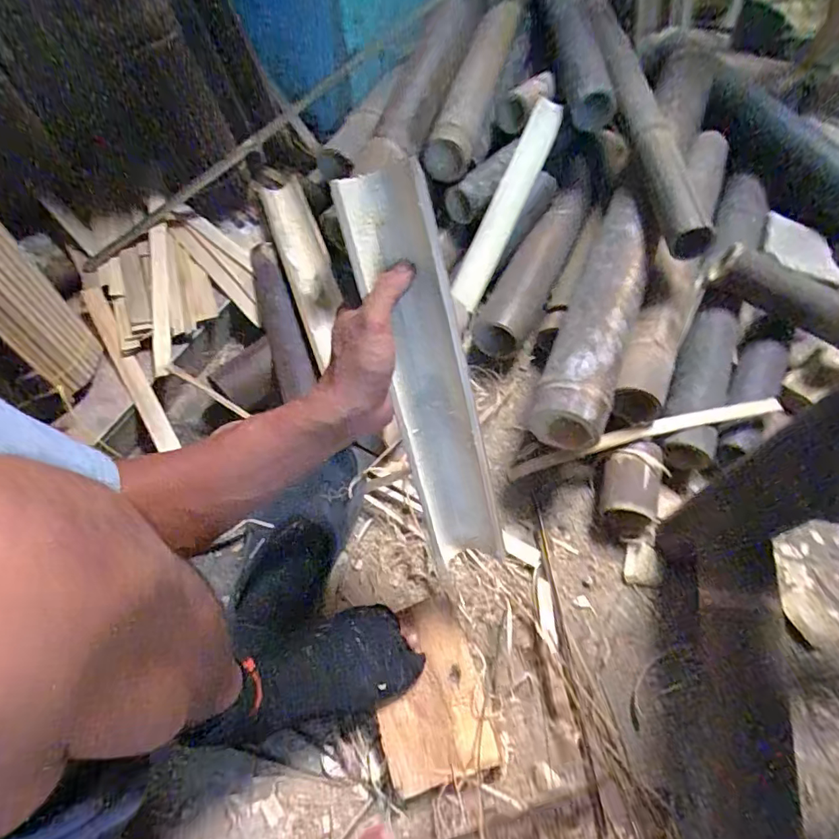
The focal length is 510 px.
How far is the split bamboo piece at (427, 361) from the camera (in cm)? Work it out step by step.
Edges: (376, 170), (478, 552)
Physical size ≈ 34.1 cm
Size in the image = √((478 − 376)² + (552 − 170)²) = 395 px
Depth = focal length × physical size / size in the image = 510 × 34.1 / 395 = 44.0 cm
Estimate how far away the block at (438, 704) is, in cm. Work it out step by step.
Edges: (404, 609), (452, 783)
Physical size ≈ 19.0 cm
Size in the image = √((452 − 404)² + (783 − 609)²) = 180 px
Depth = focal length × physical size / size in the image = 510 × 19.0 / 180 = 53.8 cm
